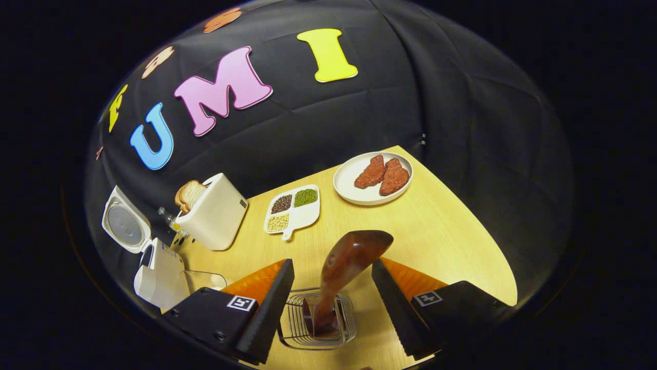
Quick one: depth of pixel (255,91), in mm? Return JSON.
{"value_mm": 416}
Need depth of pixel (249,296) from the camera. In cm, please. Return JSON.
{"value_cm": 7.1}
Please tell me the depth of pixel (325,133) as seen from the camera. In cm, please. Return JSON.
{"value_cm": 56.1}
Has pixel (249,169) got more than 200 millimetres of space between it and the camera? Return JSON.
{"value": true}
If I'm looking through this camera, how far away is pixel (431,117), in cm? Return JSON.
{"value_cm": 54.4}
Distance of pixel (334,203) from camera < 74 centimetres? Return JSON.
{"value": true}
